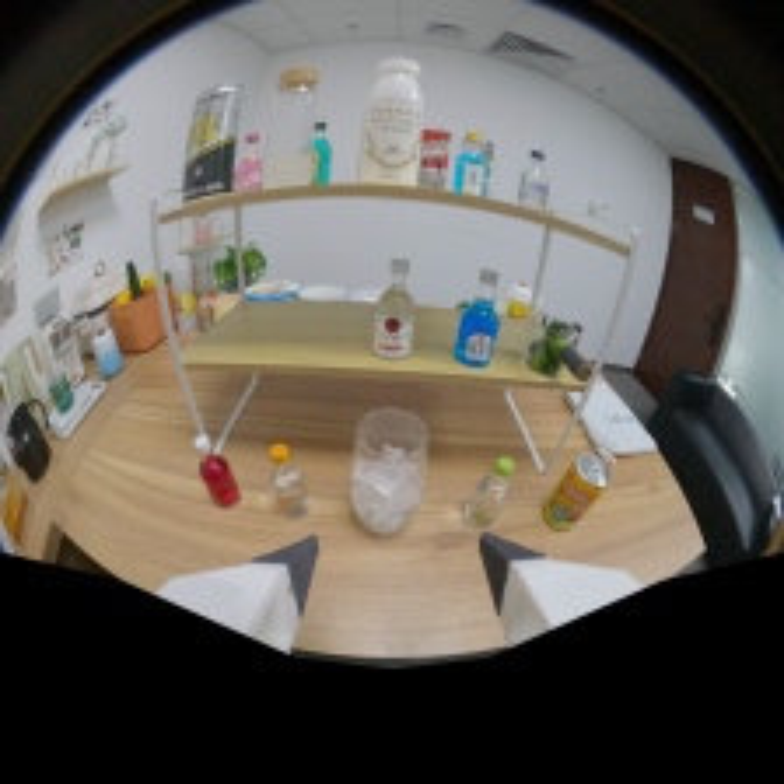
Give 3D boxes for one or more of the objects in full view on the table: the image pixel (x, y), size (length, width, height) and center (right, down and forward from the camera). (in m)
- yellow drink can: [586, 477]; [0.058, 0.040, 0.095]; [0.212, 0.128, 0.301] m
- red liquid bottle: [215, 474]; [0.036, 0.023, 0.097]; [-0.194, 0.097, 0.291] m
- clear glass with ice: [390, 453]; [0.070, 0.065, 0.130]; [-0.004, 0.092, 0.293] m

